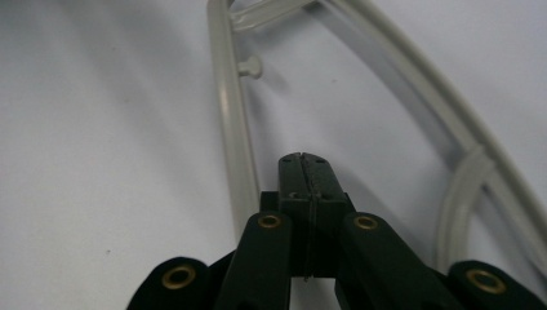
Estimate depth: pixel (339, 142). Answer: Close to 5 in.
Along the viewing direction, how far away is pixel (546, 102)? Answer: I'd estimate 5 in.
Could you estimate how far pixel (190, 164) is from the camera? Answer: I'd say 5 in.
